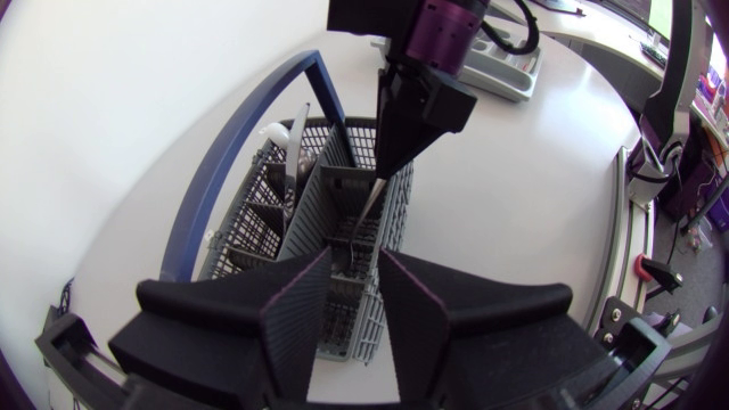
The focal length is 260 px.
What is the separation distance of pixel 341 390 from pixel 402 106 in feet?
0.901

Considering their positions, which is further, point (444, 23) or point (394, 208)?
point (394, 208)

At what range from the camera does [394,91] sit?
0.506 ft

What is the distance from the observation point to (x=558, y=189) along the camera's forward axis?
11.26 inches

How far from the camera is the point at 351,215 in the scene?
286 millimetres

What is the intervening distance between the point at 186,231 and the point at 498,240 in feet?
1.009

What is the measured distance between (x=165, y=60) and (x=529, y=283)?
32.58 inches

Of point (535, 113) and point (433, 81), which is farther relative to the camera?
point (535, 113)

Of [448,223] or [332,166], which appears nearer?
[332,166]

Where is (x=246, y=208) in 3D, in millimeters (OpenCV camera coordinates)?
(-109, 23, 246)

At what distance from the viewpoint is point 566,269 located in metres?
0.224

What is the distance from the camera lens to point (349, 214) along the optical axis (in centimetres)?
28.5

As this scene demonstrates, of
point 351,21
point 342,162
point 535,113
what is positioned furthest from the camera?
point 535,113

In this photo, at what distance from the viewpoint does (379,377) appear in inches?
8.39

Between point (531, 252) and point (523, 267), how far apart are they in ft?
0.076

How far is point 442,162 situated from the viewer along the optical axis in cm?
35.6

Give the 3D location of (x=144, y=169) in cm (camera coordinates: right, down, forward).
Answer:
(-57.0, -4.6, 53.1)

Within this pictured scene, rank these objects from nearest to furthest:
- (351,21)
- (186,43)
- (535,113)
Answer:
(351,21), (535,113), (186,43)

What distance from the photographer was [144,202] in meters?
0.462

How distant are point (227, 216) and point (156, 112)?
1.712ft

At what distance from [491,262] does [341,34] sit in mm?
766

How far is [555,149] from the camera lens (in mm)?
324

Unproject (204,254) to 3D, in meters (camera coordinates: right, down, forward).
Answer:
(-0.233, 0.107, 0.345)
